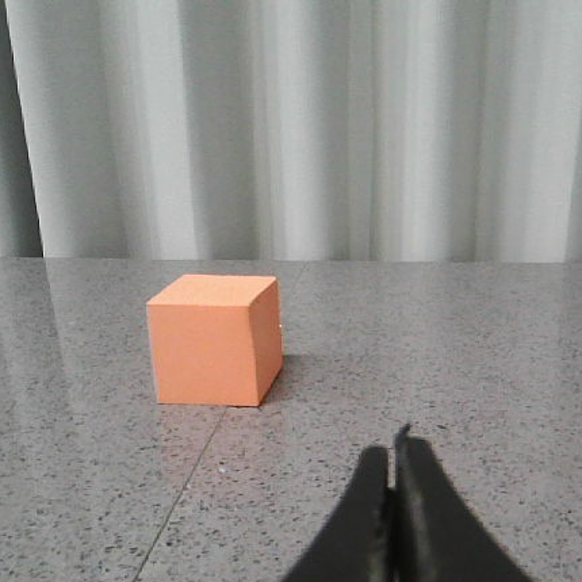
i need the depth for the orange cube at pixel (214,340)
About 0.379 meters.
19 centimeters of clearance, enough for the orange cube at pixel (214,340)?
yep
